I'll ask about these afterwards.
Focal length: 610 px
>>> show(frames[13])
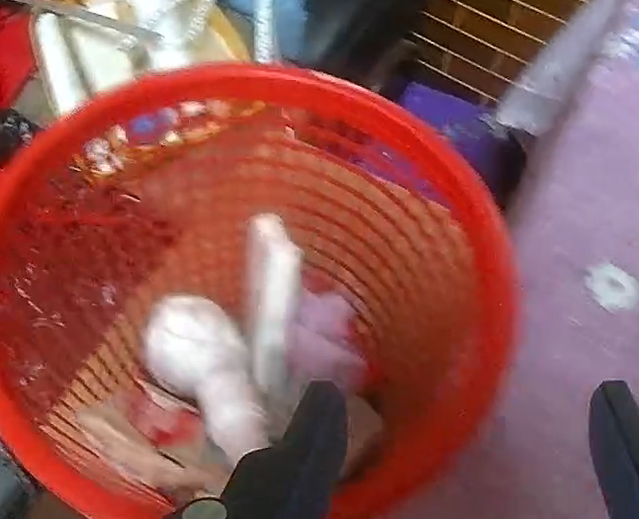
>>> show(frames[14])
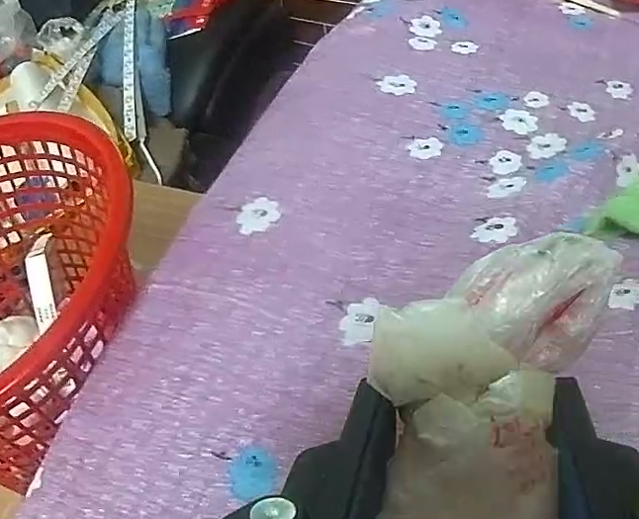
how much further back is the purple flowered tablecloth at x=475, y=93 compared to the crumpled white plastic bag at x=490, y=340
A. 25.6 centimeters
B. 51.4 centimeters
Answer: A
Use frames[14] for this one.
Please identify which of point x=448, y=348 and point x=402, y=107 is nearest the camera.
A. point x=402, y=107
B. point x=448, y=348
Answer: B
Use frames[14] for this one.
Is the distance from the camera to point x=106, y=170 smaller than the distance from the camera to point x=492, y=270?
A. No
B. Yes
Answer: A
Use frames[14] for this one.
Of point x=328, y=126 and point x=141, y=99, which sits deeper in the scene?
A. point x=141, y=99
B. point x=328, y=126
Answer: A
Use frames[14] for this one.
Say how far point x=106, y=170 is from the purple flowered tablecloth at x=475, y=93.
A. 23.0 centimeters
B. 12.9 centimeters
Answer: A
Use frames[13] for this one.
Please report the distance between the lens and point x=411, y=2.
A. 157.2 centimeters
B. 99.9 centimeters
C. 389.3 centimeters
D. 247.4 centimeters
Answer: B
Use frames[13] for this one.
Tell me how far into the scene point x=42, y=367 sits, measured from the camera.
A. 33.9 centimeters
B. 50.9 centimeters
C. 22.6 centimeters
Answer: C
